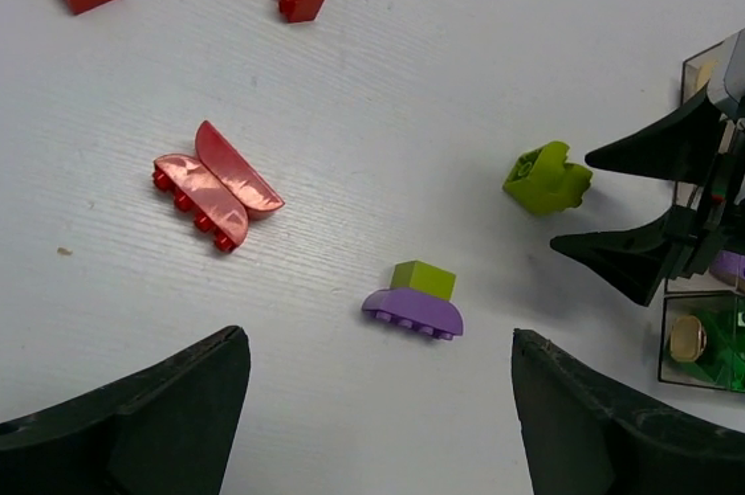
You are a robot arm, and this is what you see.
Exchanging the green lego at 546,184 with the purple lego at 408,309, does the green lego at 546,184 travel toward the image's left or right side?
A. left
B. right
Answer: A. left
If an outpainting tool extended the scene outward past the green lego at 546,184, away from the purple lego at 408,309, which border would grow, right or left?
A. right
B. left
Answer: A. right
